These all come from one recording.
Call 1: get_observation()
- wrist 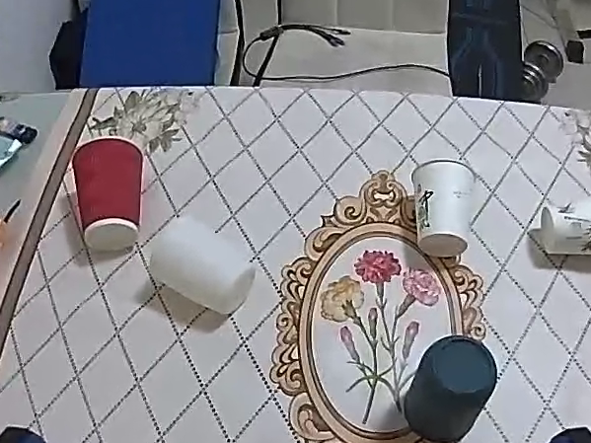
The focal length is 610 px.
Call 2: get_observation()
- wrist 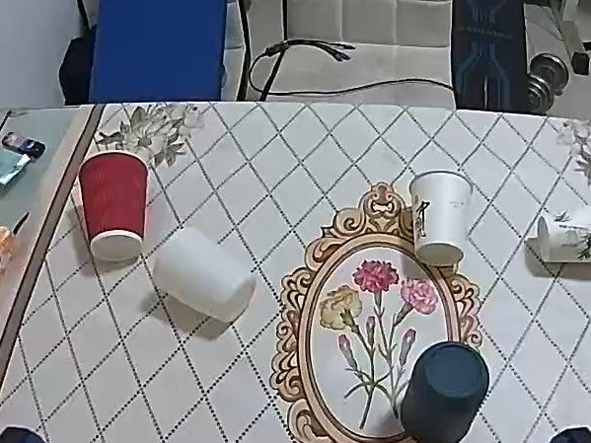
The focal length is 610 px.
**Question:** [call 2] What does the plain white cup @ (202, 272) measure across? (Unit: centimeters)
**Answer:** The width of the plain white cup @ (202, 272) is 7.5cm.

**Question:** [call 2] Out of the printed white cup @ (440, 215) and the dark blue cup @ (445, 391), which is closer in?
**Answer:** Out of the printed white cup @ (440, 215) and the dark blue cup @ (445, 391), closest to the camera is the dark blue cup.

